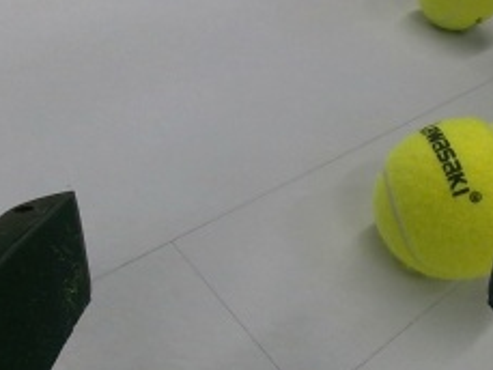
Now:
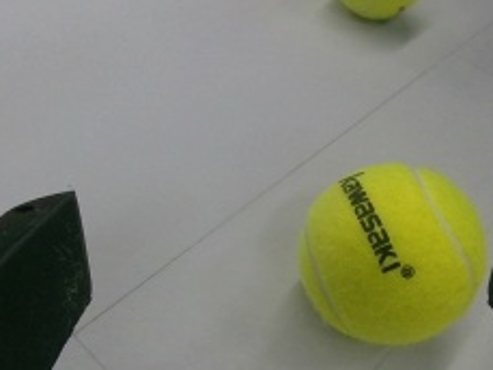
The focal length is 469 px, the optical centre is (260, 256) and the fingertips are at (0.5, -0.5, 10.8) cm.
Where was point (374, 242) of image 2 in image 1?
[447, 170]
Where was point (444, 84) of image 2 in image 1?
out of view
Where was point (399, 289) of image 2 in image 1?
[466, 212]
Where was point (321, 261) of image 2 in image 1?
[397, 189]
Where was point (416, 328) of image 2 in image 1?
[478, 252]
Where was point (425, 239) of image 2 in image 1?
out of view
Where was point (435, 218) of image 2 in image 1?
out of view
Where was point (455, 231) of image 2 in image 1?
out of view
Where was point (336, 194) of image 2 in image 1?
[416, 138]
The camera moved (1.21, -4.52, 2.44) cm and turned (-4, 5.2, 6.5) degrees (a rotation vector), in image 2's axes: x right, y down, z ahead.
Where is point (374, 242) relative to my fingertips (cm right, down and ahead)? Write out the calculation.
Same point in image 1: (447, 170)
Lens distortion: small
Without the rotation = (447, 170) rotated by (4, -5.2, -6.5) degrees = (390, 121)
Disparity in y = 121 − 242 = -121 px
Pixels from centre = 121 − 256 = -135 px
Depth = (focal length × move down − pixels from centre × move ahead) / disparity = (469 × (-4.52) − (-135) × 2.44) / (-121) = (-2119.88 − (-329.4)) / (-121) = -1790.48 / (-121) = 14.8 cm
Right of the camera = (x − centre x) × depth / focal length = (374 − 260) × 14.8 / 469 = 3.6 cm
Down from the camera = (y − centre y) × depth / focal length = (242 − 256) × 14.8 / 469 = -0.4 cm
From the fingertips = (right, down, depth) − fingertips = (3.6, -0.4, 14.8) − (0.5, -0.5, 10.8) = (3.1, 0.1, 4.0) cm
Would closing now pinch that exact spot? no
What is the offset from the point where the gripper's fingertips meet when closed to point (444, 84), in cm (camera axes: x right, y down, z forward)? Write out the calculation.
Same point in image 1: out of view, so can't triangulate
Estimated depth ≈ 30.1 cm
Right of the camera = (x − centre x) × depth / focal length = (444 − 260) × 30.1 / 469 = 11.8 cm
Down from the camera = (y − centre y) × depth / focal length = (84 − 256) × 30.1 / 469 = -11.0 cm
From the fingertips = (right, down, depth) − fingertips = (11.8, -11.0, 30.1) − (0.5, -0.5, 10.8) = (11.3, -10.5, 19.3) cm
Would closing now pinch that exact spot? no
